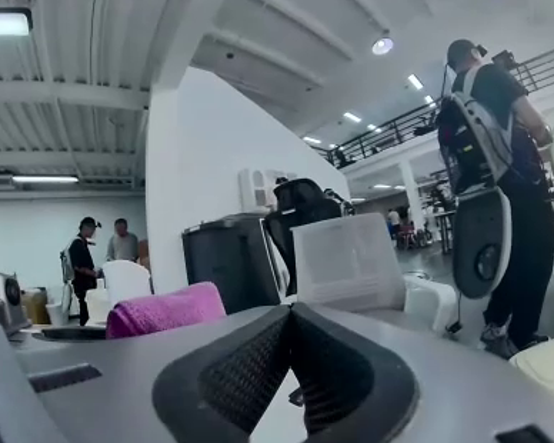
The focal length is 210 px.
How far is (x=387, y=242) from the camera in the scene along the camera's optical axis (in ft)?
2.929

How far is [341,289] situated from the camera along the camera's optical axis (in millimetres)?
924

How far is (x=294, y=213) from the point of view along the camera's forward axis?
3.799 ft

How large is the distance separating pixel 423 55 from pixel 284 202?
20.272ft

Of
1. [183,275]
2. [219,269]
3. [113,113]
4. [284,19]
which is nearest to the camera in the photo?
[219,269]

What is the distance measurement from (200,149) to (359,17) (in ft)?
17.512

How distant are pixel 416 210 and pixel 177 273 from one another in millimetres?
5194

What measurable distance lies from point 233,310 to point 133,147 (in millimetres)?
3086

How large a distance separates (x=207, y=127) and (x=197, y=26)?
1684 mm

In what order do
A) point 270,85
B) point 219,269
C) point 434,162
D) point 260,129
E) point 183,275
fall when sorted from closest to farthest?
1. point 219,269
2. point 183,275
3. point 260,129
4. point 434,162
5. point 270,85

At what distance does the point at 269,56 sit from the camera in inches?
184.55

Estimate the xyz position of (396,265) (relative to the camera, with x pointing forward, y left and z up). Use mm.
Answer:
(853, -508, -196)

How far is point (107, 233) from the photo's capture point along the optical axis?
133.63 inches

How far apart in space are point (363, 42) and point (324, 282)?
689.2 centimetres

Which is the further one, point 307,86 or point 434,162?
point 307,86

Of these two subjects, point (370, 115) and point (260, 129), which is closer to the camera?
point (260, 129)

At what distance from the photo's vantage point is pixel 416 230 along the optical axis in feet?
15.158

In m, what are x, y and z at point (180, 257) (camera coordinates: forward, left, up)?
(1.616, 0.745, -0.289)

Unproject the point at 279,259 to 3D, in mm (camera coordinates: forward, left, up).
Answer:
(1618, -15, -284)

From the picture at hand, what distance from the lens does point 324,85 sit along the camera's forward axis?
6.159m

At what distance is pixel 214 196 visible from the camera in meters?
2.692

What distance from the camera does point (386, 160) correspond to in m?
5.189

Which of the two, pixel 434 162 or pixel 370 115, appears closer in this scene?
pixel 434 162
